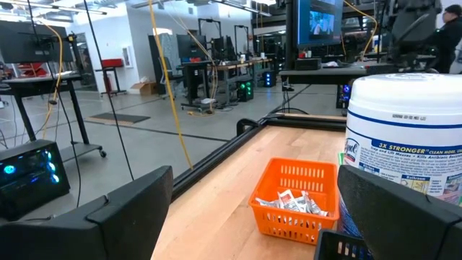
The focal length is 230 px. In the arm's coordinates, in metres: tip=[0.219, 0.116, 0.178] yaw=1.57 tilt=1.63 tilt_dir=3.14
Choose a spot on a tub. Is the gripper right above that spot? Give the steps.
Tub: pixel (404, 144)
Where the gripper would land: below the image
Error right in the image ~ 0.121 m
Error up in the image ~ 0.070 m
Image right, in the arm's axes = (cos(yaw), sin(yaw)) = (cos(1.57), sin(1.57)) = (0.001, 1.000)
Image up, in the arm's axes = (-sin(yaw), cos(yaw)) = (-1.000, 0.001)
Move = error right * image right + error up * image up = 0.121 * (0.001, 1.000) + 0.070 * (-1.000, 0.001) = (-0.070, 0.121) m
Goal = tip + move = (0.219, 0.116) + (-0.070, 0.121) = (0.149, 0.237) m
Distance to move = sqrt((-0.070)**2 + 0.121**2) = 0.140 m
Lined up (within 0.02 m)? 0.140 >= 0.02, so no
